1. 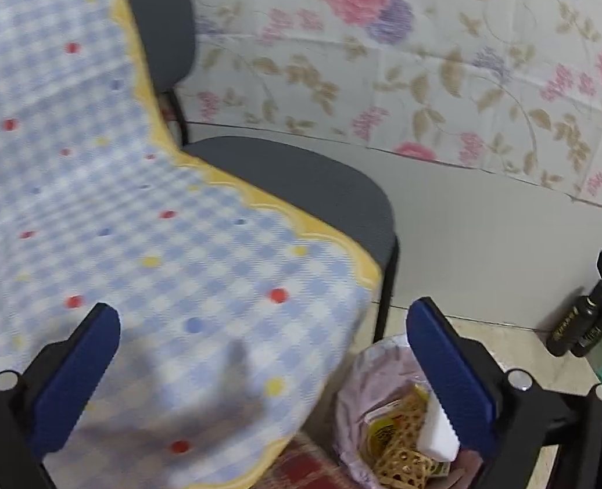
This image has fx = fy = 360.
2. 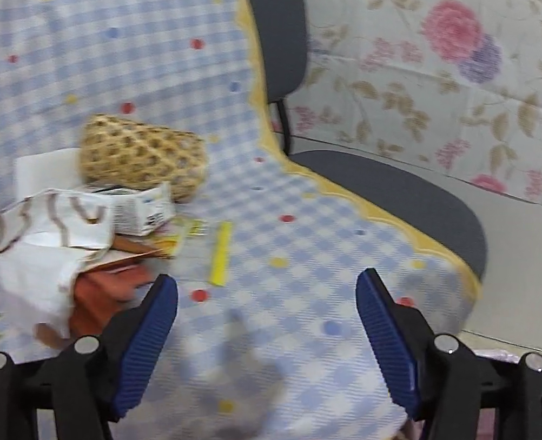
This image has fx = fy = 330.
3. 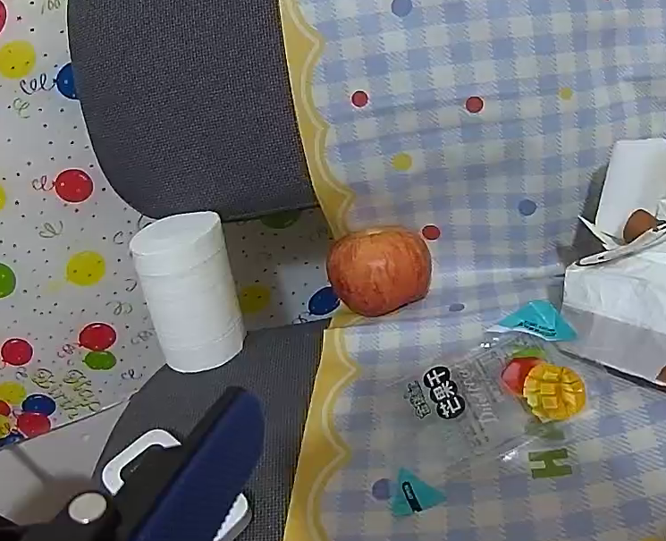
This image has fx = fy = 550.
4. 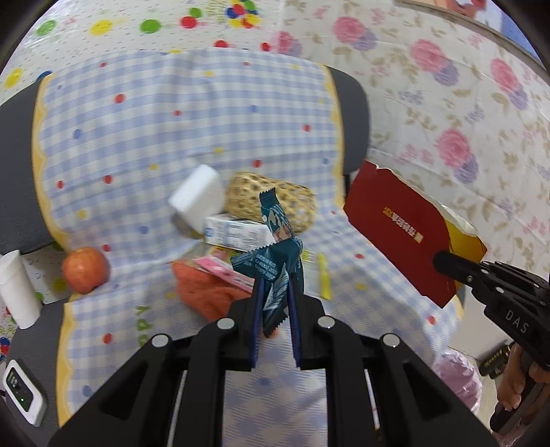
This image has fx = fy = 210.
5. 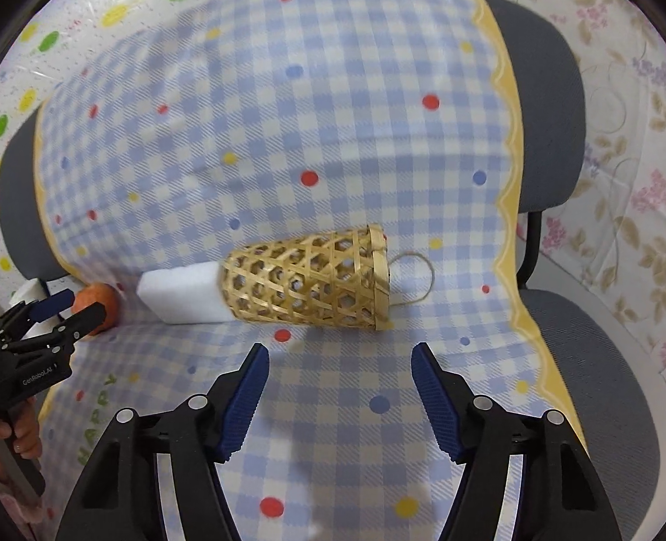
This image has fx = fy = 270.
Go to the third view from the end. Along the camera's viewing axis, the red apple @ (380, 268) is 41.1 centimetres out.
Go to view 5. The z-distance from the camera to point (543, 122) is 17.8 centimetres.
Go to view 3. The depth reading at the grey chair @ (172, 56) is 38.7 centimetres.
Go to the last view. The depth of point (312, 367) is 20.5 centimetres.
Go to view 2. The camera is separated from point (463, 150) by 54.4 centimetres.
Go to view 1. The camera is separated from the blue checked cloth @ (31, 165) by 35.3 centimetres.
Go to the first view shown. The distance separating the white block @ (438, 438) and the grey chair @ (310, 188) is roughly 39.9 centimetres.
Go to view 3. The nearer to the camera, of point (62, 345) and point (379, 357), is point (379, 357).
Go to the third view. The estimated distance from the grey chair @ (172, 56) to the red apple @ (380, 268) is 22.8 centimetres.
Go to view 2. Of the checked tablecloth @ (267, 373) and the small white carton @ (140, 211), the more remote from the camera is the small white carton.
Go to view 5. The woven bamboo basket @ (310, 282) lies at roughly 19.4 centimetres from the camera.
